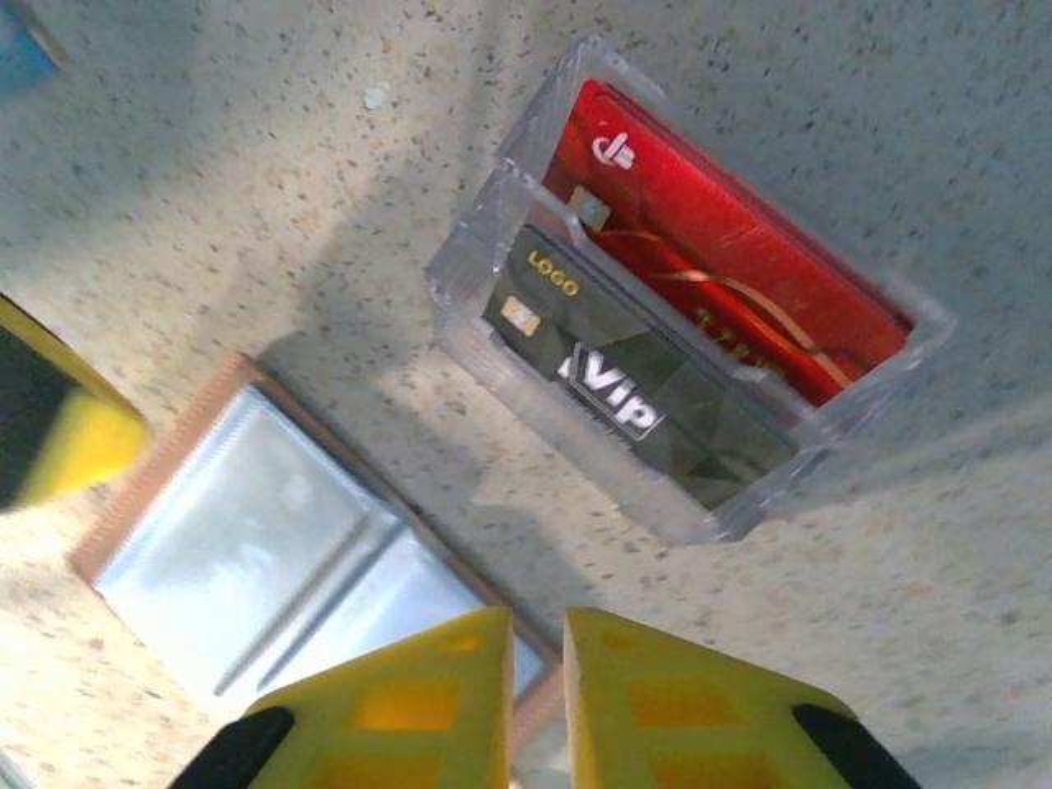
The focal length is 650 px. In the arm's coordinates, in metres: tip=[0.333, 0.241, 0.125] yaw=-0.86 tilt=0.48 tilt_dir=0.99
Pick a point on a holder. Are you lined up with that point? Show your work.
Holder: pixel (263, 551)
Going straight down, the gripper lands at: (588, 509)
Offset right in the picture ~ -0.108 m
Offset up in the picture ~ -0.014 m
Picture right, in the arm's axes = (cos(yaw), sin(yaw)) = (cos(-0.86), sin(-0.86)) = (0.652, -0.758)
Picture up, in the arm's axes = (-sin(yaw), cos(yaw)) = (0.758, 0.652)
Move = offset right * picture right + offset up * picture up = -0.108 * (0.652, -0.758) + (-0.014) * (0.758, 0.652) = (-0.081, 0.073) m
Goal = tip + move = (0.333, 0.241) + (-0.081, 0.073) = (0.252, 0.314) m
Distance to move = sqrt((-0.081)**2 + 0.073**2) = 0.109 m
Lined up (within 0.02 m)? 0.109 >= 0.02, so no
